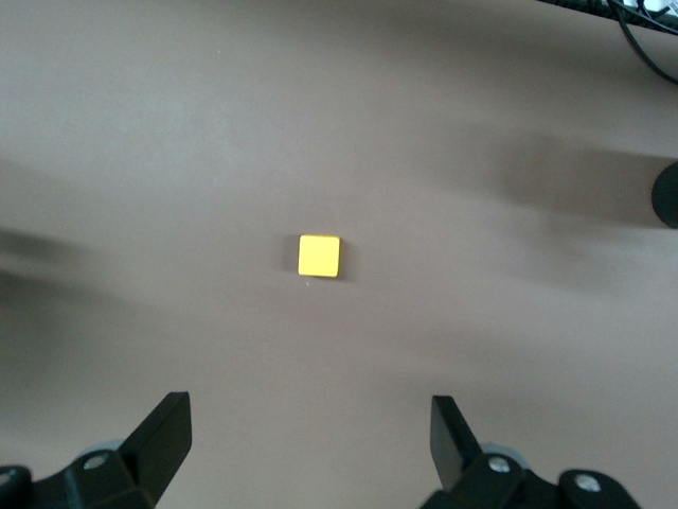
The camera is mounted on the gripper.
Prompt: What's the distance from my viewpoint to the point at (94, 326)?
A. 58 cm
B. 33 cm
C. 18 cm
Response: A. 58 cm

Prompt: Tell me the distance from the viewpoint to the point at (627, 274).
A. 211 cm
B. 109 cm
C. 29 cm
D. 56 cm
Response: D. 56 cm

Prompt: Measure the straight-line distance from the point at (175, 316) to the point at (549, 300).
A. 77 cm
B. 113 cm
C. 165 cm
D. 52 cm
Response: D. 52 cm

